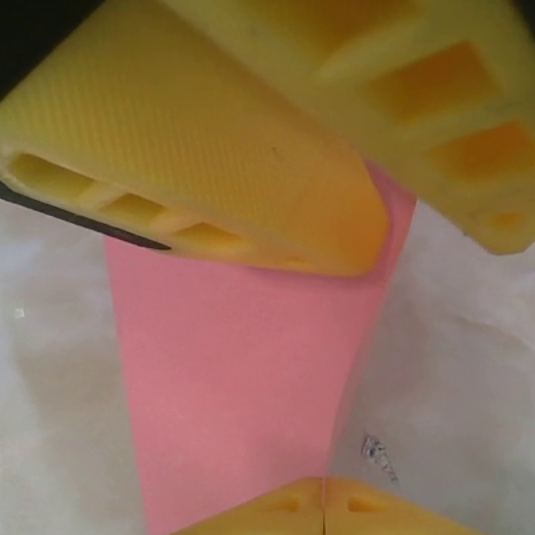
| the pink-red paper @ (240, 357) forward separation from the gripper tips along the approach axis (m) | 0.046 |
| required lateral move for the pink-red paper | left |
